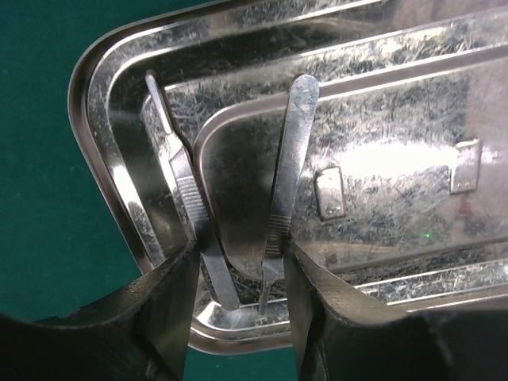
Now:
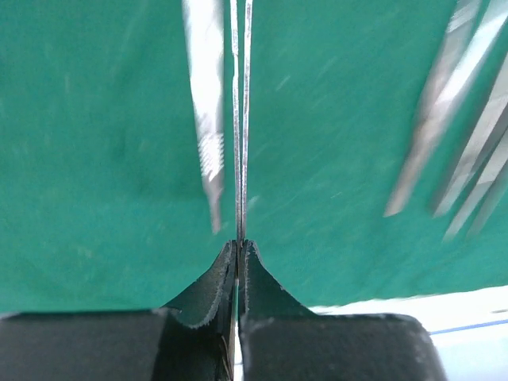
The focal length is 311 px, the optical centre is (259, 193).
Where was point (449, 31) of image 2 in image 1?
out of view
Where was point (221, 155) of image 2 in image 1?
out of view
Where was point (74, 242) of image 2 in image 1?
out of view
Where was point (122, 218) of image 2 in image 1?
out of view
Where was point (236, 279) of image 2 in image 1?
on the gripper
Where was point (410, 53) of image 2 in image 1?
out of view
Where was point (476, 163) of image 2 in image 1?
out of view
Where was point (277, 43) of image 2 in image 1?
out of view
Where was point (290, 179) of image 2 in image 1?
out of view
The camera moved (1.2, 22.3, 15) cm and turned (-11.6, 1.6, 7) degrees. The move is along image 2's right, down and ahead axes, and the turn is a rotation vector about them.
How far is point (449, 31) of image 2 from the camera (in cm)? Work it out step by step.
In image 1: out of view, so can't triangulate
Depth ≈ 13.5 cm
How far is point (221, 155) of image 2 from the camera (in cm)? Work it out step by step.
In image 1: out of view, so can't triangulate
Depth ≈ 16.1 cm
